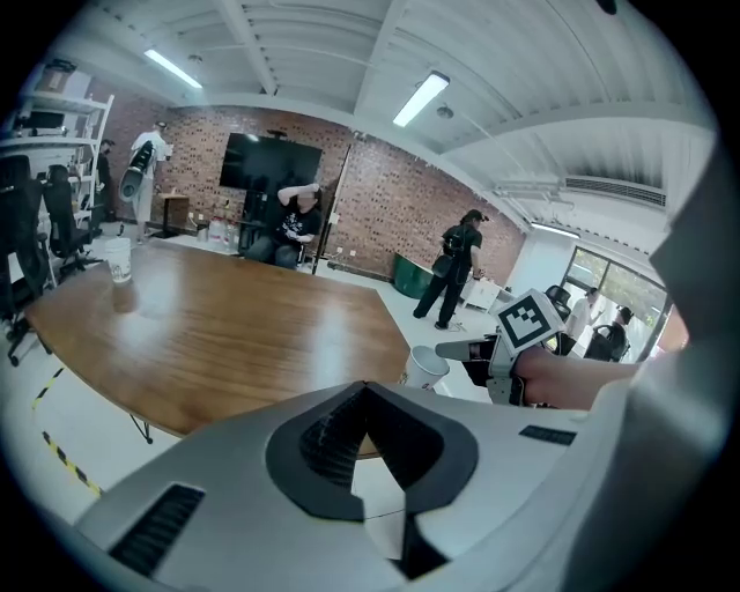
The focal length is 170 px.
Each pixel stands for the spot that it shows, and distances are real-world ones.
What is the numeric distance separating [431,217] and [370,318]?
3362 mm

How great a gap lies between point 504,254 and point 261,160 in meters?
5.643

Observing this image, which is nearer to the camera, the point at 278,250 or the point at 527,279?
the point at 278,250

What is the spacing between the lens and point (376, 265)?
340.0 cm

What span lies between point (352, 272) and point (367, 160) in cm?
204.1

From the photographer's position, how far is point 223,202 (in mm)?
2046

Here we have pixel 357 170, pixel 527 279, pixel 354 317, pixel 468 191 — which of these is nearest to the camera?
pixel 354 317

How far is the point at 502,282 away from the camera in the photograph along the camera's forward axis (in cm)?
437.0

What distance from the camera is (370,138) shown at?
7.931 ft

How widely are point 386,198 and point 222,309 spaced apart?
316.5 centimetres

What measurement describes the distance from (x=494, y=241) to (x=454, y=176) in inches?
77.50

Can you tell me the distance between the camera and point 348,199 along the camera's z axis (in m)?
2.801

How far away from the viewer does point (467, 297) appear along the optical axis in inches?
148.04

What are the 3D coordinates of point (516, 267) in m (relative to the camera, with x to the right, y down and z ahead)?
(4.452, -0.680, 4.181)

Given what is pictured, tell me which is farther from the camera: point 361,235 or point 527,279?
point 527,279

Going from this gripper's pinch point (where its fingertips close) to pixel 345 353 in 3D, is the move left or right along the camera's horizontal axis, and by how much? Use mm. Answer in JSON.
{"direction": "left", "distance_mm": 51}

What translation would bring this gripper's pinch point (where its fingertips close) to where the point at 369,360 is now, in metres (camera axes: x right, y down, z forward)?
(0.002, 0.102, 0.265)

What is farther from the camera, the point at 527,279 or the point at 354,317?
the point at 527,279

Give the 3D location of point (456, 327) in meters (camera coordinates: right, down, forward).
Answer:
(1.537, 0.626, 2.716)

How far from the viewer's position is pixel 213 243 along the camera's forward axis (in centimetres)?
216.2

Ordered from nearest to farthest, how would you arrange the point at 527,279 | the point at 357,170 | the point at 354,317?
the point at 354,317 → the point at 357,170 → the point at 527,279

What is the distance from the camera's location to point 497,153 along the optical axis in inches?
78.36

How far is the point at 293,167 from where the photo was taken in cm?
179.0

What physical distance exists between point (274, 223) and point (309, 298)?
1481mm

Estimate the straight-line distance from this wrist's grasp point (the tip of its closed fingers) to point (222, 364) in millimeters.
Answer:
282

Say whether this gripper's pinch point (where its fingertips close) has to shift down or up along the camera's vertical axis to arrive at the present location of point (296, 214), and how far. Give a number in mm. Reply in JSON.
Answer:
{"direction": "up", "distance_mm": 804}

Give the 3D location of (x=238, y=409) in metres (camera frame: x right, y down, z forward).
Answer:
(-0.176, 0.167, 0.185)
